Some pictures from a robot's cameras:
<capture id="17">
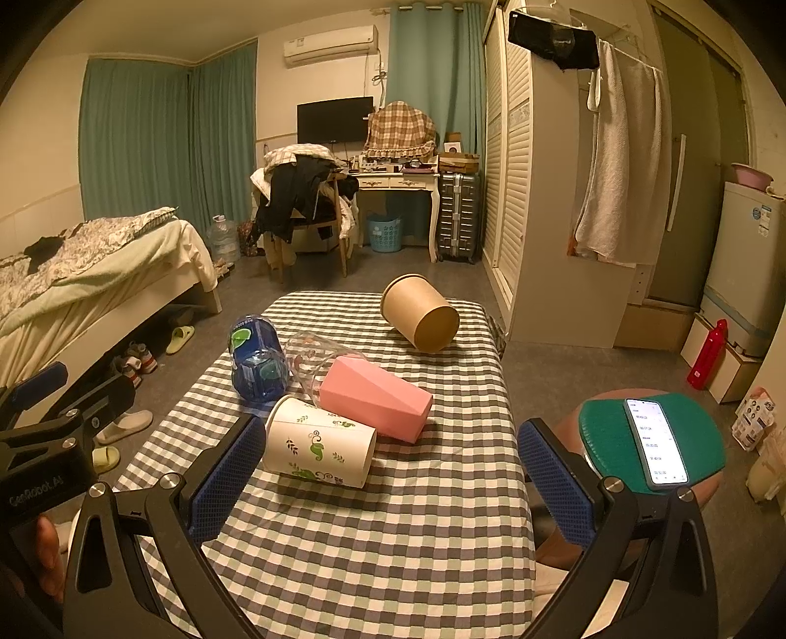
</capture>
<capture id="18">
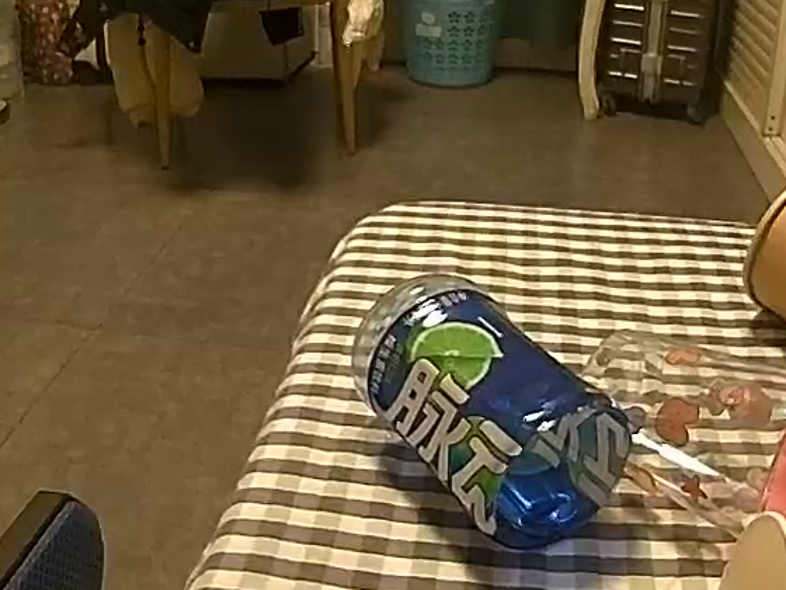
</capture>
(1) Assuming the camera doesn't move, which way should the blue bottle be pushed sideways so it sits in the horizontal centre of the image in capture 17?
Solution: right
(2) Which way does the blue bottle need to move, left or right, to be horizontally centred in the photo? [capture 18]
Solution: left
